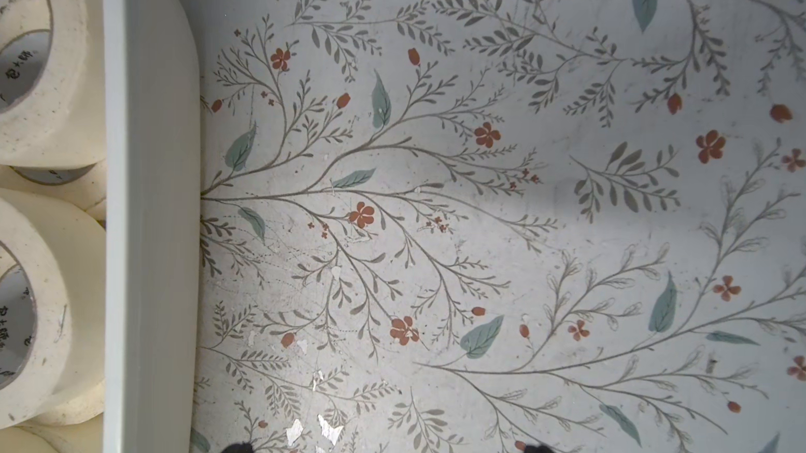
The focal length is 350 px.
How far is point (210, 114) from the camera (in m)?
0.230
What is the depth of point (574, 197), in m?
0.214
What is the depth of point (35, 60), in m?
0.211
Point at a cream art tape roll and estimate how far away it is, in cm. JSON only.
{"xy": [6, 356], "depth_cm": 21.0}
